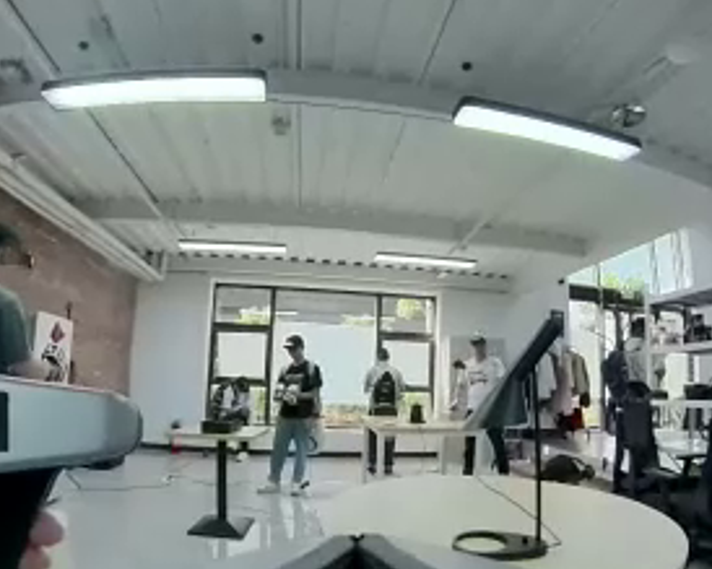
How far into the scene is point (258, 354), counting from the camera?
About 162.9 in.
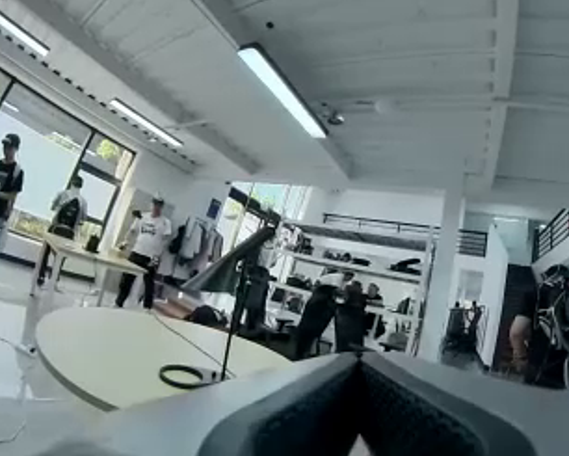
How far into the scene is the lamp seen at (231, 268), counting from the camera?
About 28.9 in.
